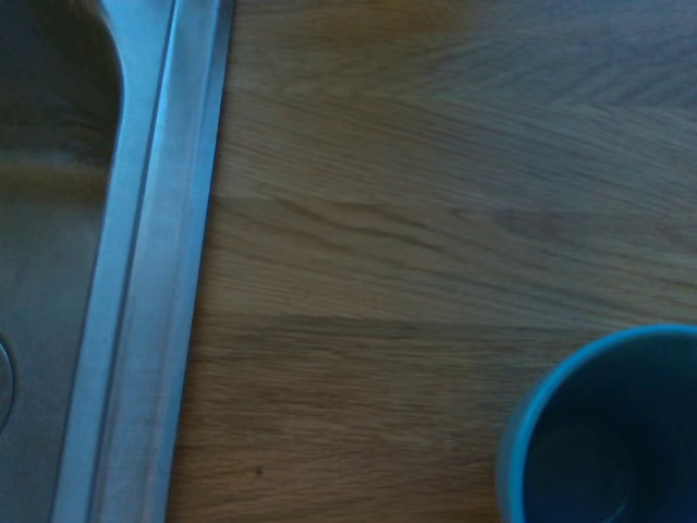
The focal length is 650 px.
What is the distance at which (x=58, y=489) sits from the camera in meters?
0.245

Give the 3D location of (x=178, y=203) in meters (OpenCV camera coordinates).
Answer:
(-0.078, -0.027, 0.284)

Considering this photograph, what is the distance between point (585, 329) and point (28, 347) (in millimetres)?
236

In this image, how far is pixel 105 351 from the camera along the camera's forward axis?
0.263 m

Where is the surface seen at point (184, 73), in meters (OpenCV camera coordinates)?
(-0.080, -0.088, 0.303)

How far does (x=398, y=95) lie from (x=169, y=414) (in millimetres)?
173

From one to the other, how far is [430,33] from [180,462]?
0.728ft

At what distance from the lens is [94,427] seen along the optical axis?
0.828 ft

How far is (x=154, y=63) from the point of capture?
304mm

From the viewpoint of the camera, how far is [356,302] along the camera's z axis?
0.279 metres

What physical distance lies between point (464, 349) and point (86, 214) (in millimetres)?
177

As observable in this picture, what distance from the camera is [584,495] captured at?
251 mm

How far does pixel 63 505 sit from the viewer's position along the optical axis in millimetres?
242

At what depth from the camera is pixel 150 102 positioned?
299 millimetres

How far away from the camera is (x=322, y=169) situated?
0.295 meters

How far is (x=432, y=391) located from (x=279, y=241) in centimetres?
9.2

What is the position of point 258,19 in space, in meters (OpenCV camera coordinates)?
(-0.047, -0.118, 0.314)
